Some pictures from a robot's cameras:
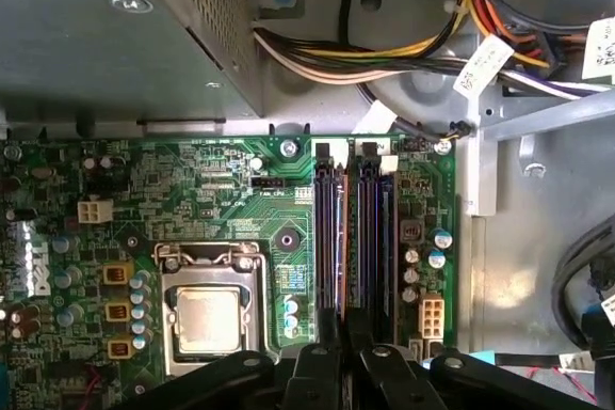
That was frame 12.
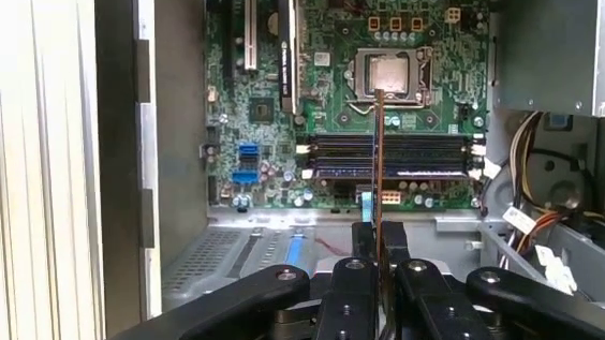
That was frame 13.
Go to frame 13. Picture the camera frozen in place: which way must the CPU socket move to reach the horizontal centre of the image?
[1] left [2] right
[1] left
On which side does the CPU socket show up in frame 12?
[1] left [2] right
[1] left
